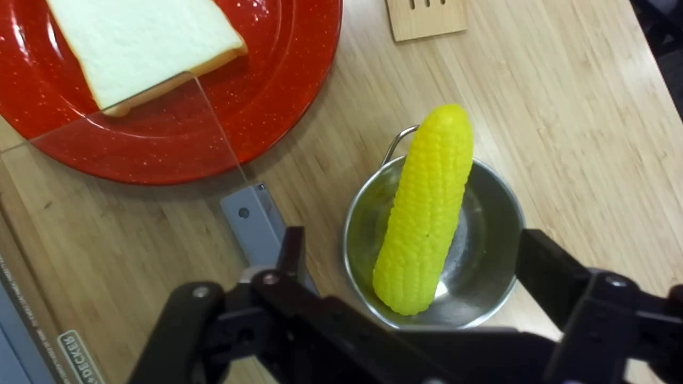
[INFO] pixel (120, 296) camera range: 12 in.
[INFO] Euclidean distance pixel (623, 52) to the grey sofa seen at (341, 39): Not in view.
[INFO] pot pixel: (485, 224)
